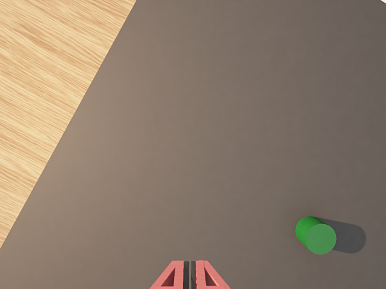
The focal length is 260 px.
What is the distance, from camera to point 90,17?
107.9 centimetres

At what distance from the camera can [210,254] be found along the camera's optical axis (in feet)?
0.673

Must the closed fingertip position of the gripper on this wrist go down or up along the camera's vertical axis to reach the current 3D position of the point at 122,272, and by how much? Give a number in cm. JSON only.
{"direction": "down", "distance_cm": 4.9}

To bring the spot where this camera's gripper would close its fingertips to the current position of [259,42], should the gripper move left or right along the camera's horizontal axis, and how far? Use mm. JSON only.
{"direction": "right", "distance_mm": 53}

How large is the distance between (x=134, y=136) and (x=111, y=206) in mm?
58

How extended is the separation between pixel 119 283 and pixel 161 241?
0.154 feet

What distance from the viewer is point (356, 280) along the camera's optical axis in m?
0.211

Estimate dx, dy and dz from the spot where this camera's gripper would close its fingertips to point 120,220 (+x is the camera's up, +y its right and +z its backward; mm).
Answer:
(-7, -55, -91)

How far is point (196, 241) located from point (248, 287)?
5.7 cm

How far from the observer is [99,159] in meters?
0.198

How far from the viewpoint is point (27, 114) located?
3.581ft

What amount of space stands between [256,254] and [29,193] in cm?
118.4

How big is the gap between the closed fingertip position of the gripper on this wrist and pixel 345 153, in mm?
161

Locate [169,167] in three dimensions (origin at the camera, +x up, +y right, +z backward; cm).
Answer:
(-1.8, -1.8, -20.0)

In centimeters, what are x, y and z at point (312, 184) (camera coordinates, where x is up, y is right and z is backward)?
(-3.1, 9.5, -20.5)

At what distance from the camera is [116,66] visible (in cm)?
19.4

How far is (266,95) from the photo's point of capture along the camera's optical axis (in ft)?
0.656

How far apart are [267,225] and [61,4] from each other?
1240 mm

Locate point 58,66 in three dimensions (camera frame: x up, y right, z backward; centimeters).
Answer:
(32.9, -56.6, -108.6)

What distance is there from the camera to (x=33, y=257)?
20.0cm

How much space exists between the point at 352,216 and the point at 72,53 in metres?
1.170

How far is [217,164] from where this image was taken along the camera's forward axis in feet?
0.661
